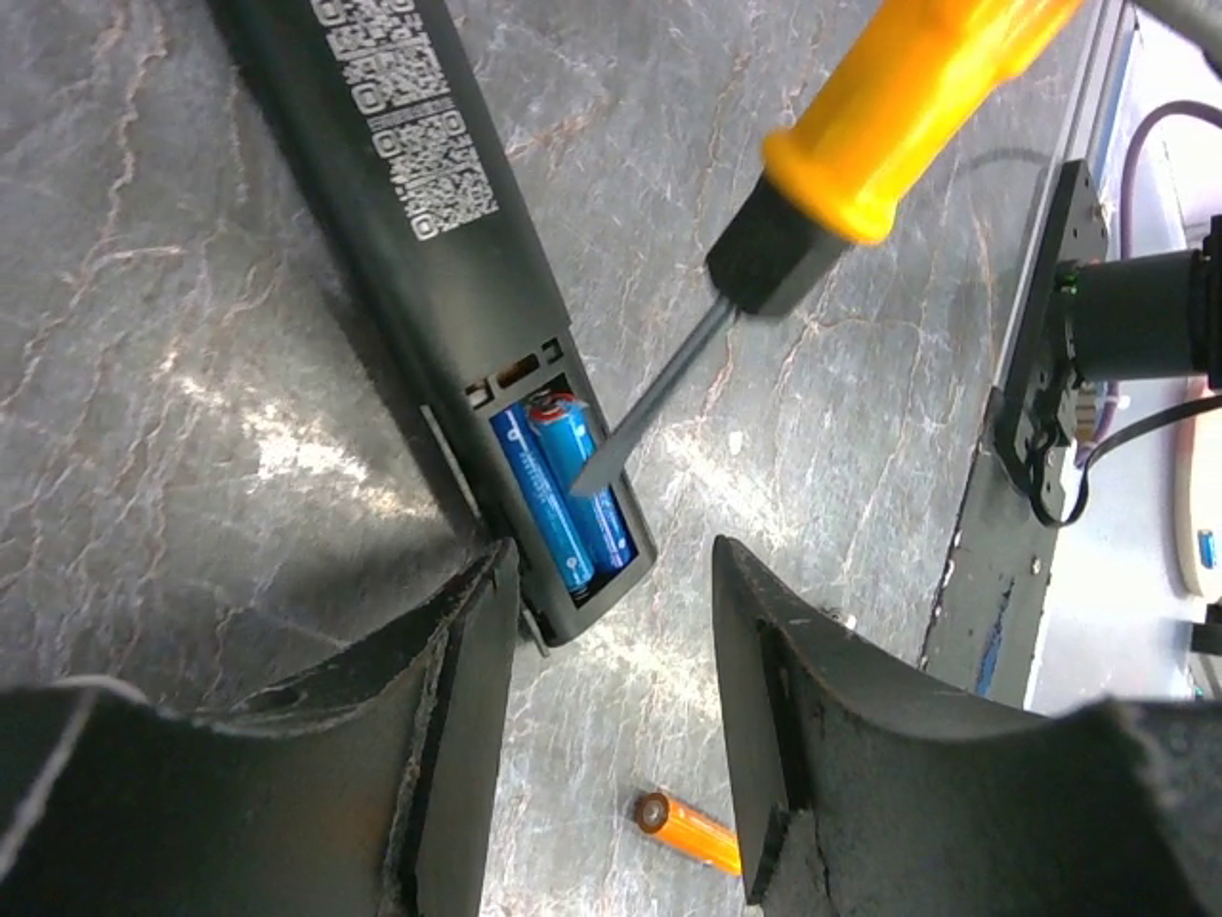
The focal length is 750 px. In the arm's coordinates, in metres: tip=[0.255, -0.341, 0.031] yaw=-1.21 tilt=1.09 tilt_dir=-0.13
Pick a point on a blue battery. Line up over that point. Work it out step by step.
Blue battery: pixel (545, 501)
Spot straight below the gripper: (575, 554)
Gap right in the picture ≈ -0.008 m
Gap up in the picture ≈ 0.010 m
Picture right, in the arm's axes = (cos(yaw), sin(yaw)) = (cos(-1.21), sin(-1.21)) = (0.353, -0.936)
Picture up, in the arm's axes = (-sin(yaw), cos(yaw)) = (0.936, 0.353)
Move = gap right × picture right + gap up × picture up = -0.008 × (0.353, -0.936) + 0.010 × (0.936, 0.353) = (0.007, 0.011) m
New position = tip + move = (0.255, -0.341) + (0.007, 0.011) = (0.262, -0.330) m
Distance to move = √(0.007² + 0.011²) = 0.013 m
Already lined up (within 0.02 m)? 0.013 < 0.02, so yes
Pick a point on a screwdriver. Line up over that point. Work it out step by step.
Screwdriver: pixel (930, 58)
Spot straight below the gripper: (575, 554)
Gap right in the picture ≈ -0.028 m (measured parallel to the ground, though from here the point appears right of the landing spot)
Gap up in the picture ≈ 0.056 m
Picture right, in the arm's axes = (cos(yaw), sin(yaw)) = (cos(-1.21), sin(-1.21)) = (0.353, -0.936)
Picture up, in the arm's axes = (-sin(yaw), cos(yaw)) = (0.936, 0.353)
Move = gap right × picture right + gap up × picture up = -0.028 × (0.353, -0.936) + 0.056 × (0.936, 0.353) = (0.043, 0.046) m
New position = tip + move = (0.255, -0.341) + (0.043, 0.046) = (0.298, -0.295) m
Distance to move = √(0.043² + 0.046²) = 0.063 m
Already lined up (within 0.02 m)? 0.063 ≥ 0.02, so no
